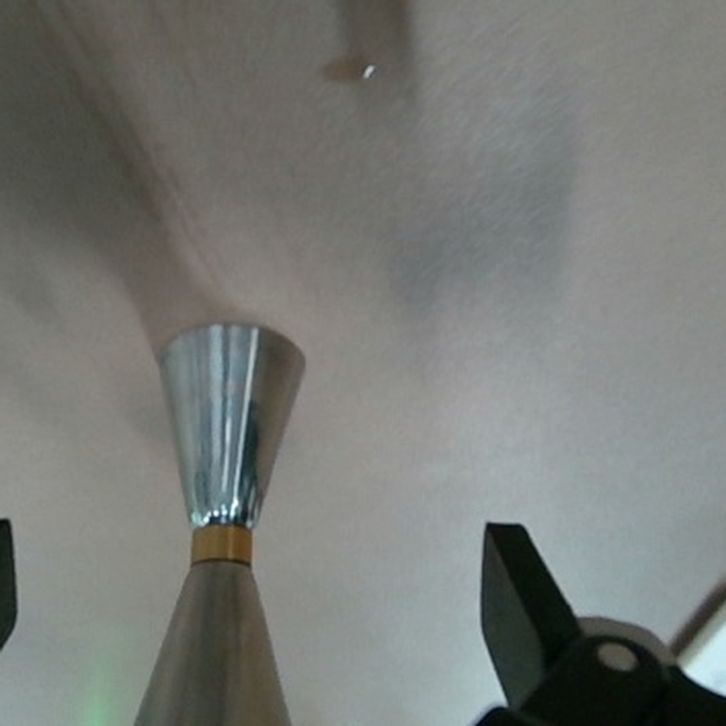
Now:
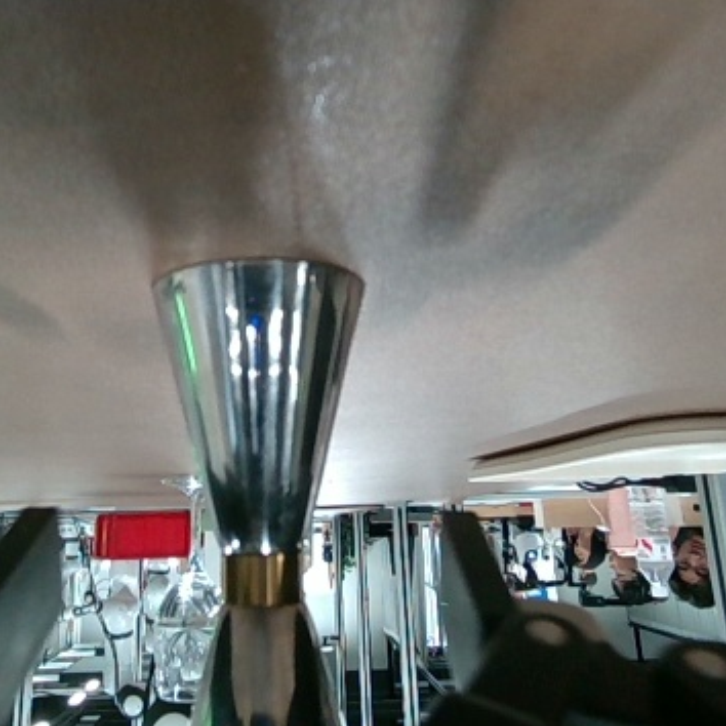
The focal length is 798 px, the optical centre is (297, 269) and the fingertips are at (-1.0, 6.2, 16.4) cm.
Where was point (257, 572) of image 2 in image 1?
[213, 537]
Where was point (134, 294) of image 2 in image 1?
[153, 378]
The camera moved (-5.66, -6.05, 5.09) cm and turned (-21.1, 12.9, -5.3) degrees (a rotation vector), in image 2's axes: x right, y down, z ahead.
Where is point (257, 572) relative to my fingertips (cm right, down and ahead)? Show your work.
Same point in image 1: (213, 537)
Lens distortion: small
With the camera's turn undone = (213, 537) rotated by (21.1, -12.9, 5.3) degrees = (20, 221)
Disparity in y = 221 - 572 = -351 px
Pixels from centre = 221 - 269 = -48 px
Depth = (focal length * move down - pixels from centre * move ahead) / disparity = (798 * (-6.05) - (-48) * 5.09) / (-351) = (-4827.9 - (-244.32)) / (-351) = -4583.58 / (-351) = 13.1 cm
Right of the camera = (x - centre x) * depth / focal length = (257 - 297) * 13.1 / 798 = -0.7 cm
Down from the camera = (y - centre y) * depth / focal length = (572 - 269) * 13.1 / 798 = 5.0 cm
From the fingertips = (right, down, depth) - fingertips = (-0.7, 5.0, 13.1) - (-1.0, 6.2, 16.4) = (0.3, -1.2, -3.3) cm
Between the fingers? maybe
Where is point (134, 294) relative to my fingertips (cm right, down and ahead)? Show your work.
Same point in image 1: (153, 378)
Lens distortion: small
With the camera's turn undone = (153, 378) rotated by (21.1, -12.9, 5.3) degrees = (-47, 52)
Disparity in y = 52 - 294 = -242 px
Pixels from centre = 52 - 269 = -217 px
Depth = (focal length * move down - pixels from centre * move ahead) / disparity = (798 * (-6.05) - (-217) * 5.09) / (-242) = (-4827.9 - (-1104.53)) / (-242) = -3723.37 / (-242) = 15.4 cm
Right of the camera = (x - centre x) * depth / focal length = (134 - 297) * 15.4 / 798 = -3.1 cm
Down from the camera = (y - centre y) * depth / focal length = (294 - 269) * 15.4 / 798 = 0.5 cm
From the fingertips = (right, down, depth) - fingertips = (-3.1, 0.5, 15.4) - (-1.0, 6.2, 16.4) = (-2.1, -5.7, -1.0) cm
Between the fingers? no
